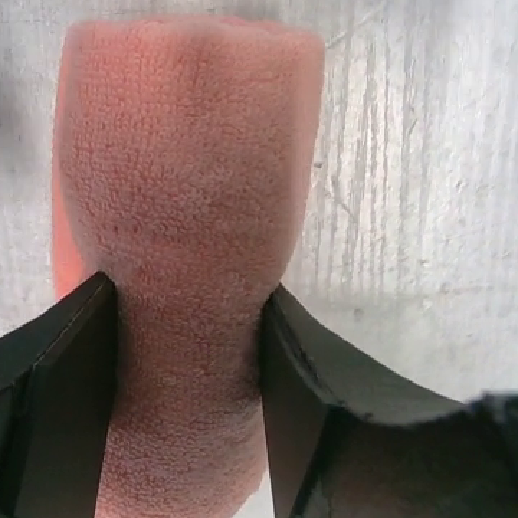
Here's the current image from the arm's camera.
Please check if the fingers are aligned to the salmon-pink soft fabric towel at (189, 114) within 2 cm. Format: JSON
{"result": false}
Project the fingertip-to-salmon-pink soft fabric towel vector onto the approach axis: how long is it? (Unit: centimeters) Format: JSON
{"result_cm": 0.5}
